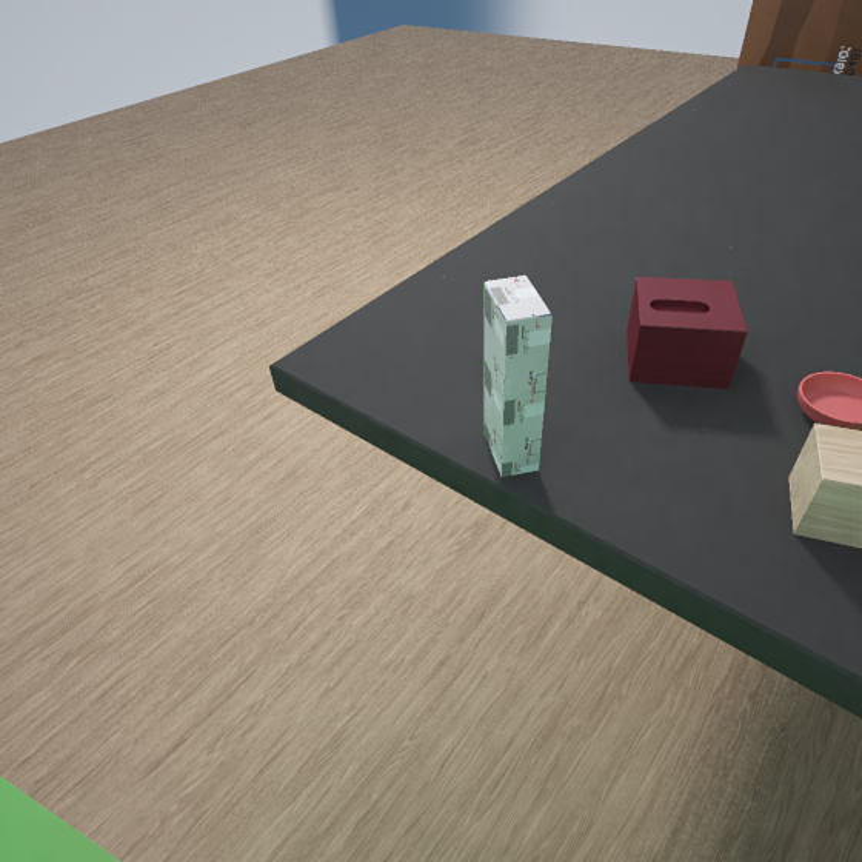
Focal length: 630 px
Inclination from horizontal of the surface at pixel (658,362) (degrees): 90
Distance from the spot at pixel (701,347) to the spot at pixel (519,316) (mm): 183
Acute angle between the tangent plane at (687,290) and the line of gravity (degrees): 90
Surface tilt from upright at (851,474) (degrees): 90
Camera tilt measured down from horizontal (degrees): 42
